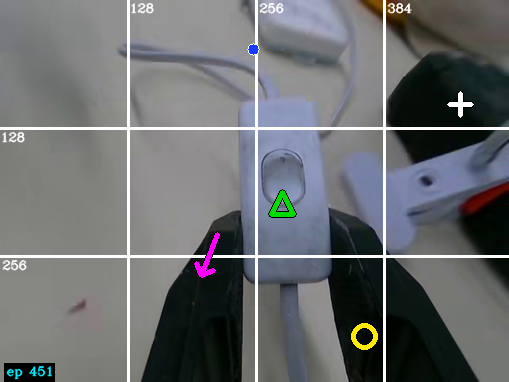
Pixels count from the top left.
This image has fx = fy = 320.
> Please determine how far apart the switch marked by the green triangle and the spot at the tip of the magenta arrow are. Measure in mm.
From the switch marked by the green triangle to the spot at the tip of the magenta arrow it is 30 millimeters.
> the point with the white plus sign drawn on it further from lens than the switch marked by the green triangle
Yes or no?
yes
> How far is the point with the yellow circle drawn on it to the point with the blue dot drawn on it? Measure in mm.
In the real scene, the point with the yellow circle drawn on it and the point with the blue dot drawn on it are separated by 259 millimeters, point to point.
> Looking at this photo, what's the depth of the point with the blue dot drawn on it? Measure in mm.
The camera is separated from the point with the blue dot drawn on it by 272 millimeters.
